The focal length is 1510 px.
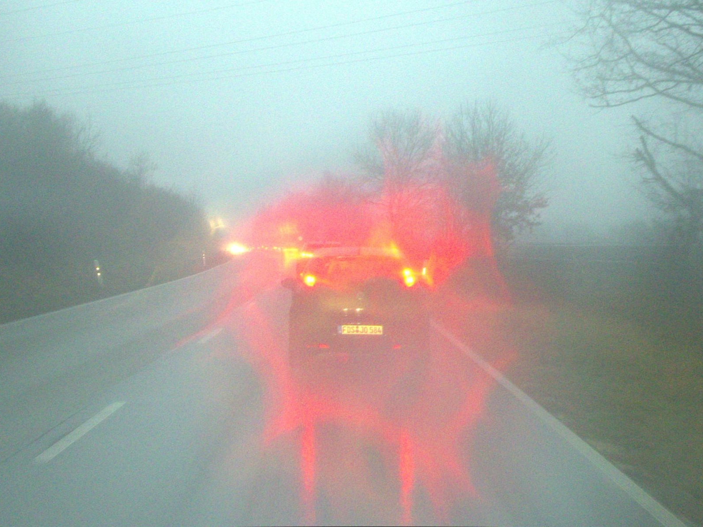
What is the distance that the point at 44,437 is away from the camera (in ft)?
38.5

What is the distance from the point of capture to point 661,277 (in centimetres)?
3045

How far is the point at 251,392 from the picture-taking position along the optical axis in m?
16.5

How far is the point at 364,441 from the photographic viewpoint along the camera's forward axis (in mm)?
16597

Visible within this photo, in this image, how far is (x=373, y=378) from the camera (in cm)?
1657

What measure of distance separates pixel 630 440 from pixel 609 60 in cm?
2255

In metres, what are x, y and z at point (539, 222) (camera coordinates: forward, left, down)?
(66.26, -8.28, -1.78)

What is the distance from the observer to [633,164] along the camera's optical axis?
116 ft

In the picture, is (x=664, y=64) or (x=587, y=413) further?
(x=664, y=64)

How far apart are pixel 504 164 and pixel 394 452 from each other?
5057 centimetres

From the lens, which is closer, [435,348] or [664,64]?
[435,348]

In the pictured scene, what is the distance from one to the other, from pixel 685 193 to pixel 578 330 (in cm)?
1299

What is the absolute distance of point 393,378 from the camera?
54.4ft

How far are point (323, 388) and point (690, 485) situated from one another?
7297mm

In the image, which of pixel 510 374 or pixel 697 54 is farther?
pixel 697 54

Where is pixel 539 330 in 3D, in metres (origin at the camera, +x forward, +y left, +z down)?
(24.98, -3.11, 1.11)

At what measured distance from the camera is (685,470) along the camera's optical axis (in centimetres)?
1015

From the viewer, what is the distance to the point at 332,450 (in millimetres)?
16558

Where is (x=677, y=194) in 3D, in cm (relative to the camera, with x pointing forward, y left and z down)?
(3526, -764, -162)

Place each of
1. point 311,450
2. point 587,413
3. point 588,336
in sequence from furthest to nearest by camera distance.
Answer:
point 588,336 > point 311,450 > point 587,413

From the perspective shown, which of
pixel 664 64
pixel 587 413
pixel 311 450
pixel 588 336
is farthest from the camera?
pixel 664 64

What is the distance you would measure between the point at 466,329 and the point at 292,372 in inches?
77.6

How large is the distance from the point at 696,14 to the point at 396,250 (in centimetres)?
1999
